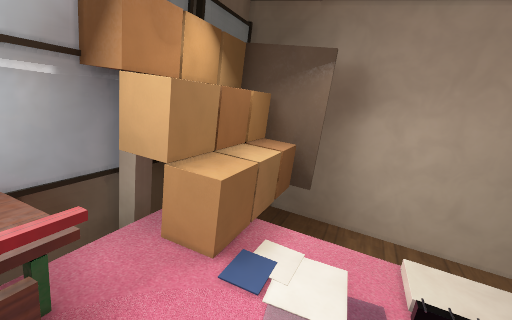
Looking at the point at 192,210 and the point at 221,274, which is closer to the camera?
the point at 221,274

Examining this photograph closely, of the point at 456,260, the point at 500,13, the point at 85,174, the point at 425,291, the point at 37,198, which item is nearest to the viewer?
the point at 425,291

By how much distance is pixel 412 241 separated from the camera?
3522mm

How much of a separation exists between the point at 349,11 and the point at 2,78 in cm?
354.1

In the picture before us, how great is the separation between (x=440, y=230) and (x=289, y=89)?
2670mm

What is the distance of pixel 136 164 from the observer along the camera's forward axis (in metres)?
2.085

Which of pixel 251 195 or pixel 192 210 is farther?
pixel 251 195

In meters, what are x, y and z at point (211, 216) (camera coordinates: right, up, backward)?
(-0.269, -0.341, -1.568)

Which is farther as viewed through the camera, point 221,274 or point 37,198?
point 37,198

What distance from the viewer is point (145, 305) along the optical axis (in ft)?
4.010

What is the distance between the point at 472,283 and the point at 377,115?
227.9cm

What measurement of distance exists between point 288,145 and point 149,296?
2026 mm

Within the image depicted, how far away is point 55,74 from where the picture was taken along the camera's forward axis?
167.1 centimetres

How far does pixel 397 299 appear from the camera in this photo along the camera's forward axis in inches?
58.79

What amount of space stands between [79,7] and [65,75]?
0.450 meters

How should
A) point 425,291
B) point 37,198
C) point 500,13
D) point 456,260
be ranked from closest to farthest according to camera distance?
1. point 425,291
2. point 37,198
3. point 500,13
4. point 456,260

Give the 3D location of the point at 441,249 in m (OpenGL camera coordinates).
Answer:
(2.427, -1.171, -3.400)

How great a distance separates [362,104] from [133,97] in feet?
9.441

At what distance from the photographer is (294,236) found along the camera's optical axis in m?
2.021

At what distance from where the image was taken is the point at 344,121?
359.9 centimetres

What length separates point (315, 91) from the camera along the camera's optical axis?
2.892 metres

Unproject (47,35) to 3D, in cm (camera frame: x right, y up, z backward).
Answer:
(-127.2, 76.0, -158.6)

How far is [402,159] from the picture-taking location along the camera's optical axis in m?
3.397
